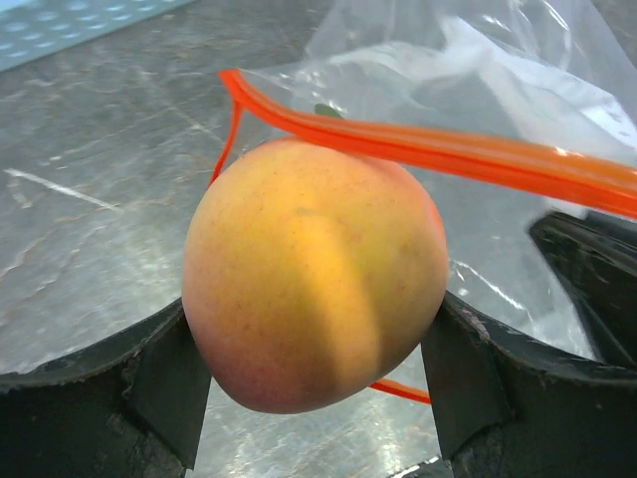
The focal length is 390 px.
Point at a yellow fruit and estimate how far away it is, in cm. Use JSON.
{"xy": [315, 258], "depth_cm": 8.7}
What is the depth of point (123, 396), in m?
0.073
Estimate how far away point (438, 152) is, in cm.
8.9
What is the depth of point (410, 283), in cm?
9.4
